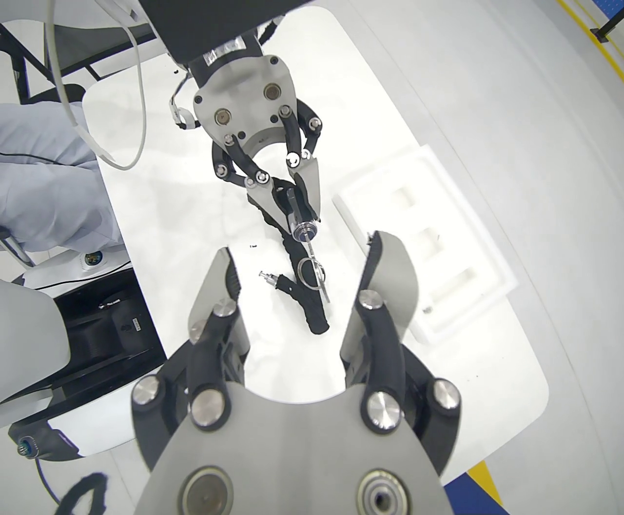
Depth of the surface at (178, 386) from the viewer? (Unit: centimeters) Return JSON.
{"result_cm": 7.0}

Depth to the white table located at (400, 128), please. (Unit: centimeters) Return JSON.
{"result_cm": 47.7}

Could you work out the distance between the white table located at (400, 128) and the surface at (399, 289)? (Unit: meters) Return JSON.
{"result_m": 0.504}

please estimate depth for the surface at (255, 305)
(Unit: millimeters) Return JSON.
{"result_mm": 409}

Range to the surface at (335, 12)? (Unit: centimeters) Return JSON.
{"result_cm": 127.1}

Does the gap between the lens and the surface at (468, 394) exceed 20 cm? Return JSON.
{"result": true}

